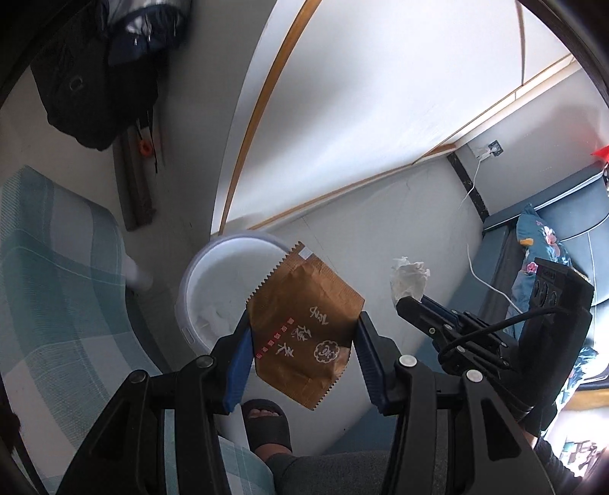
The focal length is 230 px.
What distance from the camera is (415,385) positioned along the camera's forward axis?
0.200 ft

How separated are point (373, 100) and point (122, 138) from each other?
0.671 m

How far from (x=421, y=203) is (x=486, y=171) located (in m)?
0.711

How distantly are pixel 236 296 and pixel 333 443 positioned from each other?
472 mm

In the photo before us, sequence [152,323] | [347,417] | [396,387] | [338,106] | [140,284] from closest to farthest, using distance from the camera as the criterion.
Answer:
[396,387] < [338,106] < [140,284] < [152,323] < [347,417]

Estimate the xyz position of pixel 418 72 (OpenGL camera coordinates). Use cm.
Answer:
(13.0, 21.1, -17.8)

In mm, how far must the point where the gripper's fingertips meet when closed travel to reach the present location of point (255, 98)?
148

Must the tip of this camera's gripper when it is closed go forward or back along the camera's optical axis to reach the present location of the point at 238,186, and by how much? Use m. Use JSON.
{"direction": "forward", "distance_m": 0.117}

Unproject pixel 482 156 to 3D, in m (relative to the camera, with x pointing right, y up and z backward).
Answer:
(1.110, 0.642, -1.035)

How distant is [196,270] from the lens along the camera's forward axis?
1.005 ft

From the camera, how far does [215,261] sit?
14.68 inches

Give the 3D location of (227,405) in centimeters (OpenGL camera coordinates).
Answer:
(-2.4, -4.6, -6.1)

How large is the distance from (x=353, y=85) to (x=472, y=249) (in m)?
1.203

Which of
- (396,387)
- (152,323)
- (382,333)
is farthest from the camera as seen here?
(382,333)

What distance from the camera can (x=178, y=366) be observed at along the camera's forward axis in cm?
42.5

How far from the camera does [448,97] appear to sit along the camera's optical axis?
0.283 meters

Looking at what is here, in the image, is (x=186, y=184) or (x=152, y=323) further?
(x=152, y=323)

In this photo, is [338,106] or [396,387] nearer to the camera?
[396,387]

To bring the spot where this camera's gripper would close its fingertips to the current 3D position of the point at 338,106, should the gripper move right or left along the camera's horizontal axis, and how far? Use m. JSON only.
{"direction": "right", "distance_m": 0.035}

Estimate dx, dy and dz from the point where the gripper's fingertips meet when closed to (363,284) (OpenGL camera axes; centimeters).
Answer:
(17.5, -3.7, -53.8)

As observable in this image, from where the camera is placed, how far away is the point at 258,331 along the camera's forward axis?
3.96 inches

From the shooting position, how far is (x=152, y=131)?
12.72 inches

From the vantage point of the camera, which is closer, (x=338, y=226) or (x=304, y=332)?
(x=304, y=332)

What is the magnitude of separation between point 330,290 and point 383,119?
295mm

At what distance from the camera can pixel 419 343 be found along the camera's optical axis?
70.1cm

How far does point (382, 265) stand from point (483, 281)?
0.457 m

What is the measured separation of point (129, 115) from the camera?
0.657 feet
